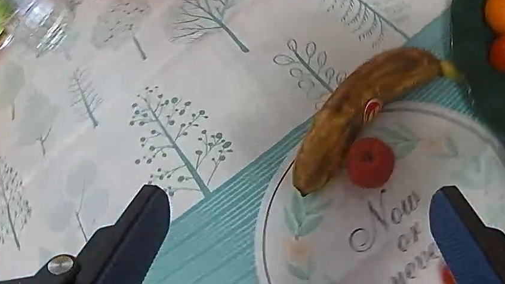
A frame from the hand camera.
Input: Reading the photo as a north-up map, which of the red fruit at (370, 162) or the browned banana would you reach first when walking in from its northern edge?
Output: the browned banana
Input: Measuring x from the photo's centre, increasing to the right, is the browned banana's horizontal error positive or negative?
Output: positive
